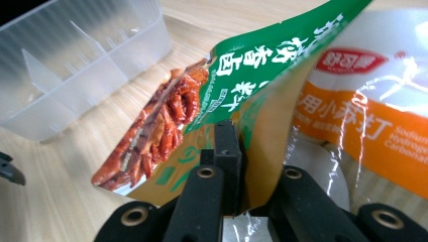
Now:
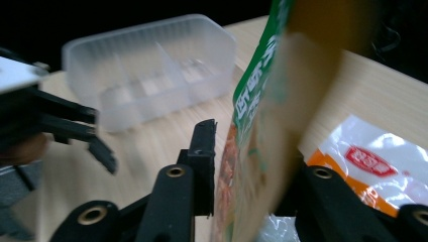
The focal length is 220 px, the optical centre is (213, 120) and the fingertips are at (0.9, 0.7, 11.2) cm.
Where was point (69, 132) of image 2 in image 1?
out of view
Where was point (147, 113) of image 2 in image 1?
[80, 104]
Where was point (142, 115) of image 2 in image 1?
[71, 108]
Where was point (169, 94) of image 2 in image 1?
[90, 73]
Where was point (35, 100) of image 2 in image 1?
out of view
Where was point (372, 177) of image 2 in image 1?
[355, 79]
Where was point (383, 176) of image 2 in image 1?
[369, 72]
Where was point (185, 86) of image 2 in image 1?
[106, 56]
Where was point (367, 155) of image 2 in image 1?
[343, 54]
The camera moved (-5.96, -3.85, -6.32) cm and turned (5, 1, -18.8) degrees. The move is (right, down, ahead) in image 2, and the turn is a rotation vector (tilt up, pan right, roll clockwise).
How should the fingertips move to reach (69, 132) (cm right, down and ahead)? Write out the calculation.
In image 1: out of view, so can't triangulate
Depth by eye ≈ 21.0 cm
Right of the camera ≈ -13.9 cm
Down from the camera ≈ 1.1 cm
From the fingertips = (right, down, depth) - fingertips = (-13.9, 1.1, 21.0) - (0.9, 0.7, 11.2) = (-14.8, 0.4, 9.8) cm
Between the fingers? no
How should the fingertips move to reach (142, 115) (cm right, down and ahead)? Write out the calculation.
In image 1: (71, 108)
Lens distortion: small
With the camera's turn undone = (71, 108) rotated by (-5, -1, 18.8) degrees = (75, 81)
Parallax in x = 75 - 142 = -67 px
Pixels from centre = 75 - 213 = -138 px
Depth = (focal length × move right - pixels from centre × move ahead) / parallax = (220 × (-5.96) - (-138) × (-6.32)) / (-67) = (-1311.2 - 872.16) / (-67) = -2183.36 / (-67) = 32.6 cm
Right of the camera = (x - centre x) × depth / focal length = (142 - 213) × 32.6 / 220 = -10.5 cm
Down from the camera = (y - centre y) × depth / focal length = (115 - 120) × 32.6 / 220 = -0.7 cm
From the fingertips = (right, down, depth) - fingertips = (-10.5, -0.7, 32.6) - (0.9, 0.7, 11.2) = (-11.4, -1.4, 21.4) cm
Between the fingers? no
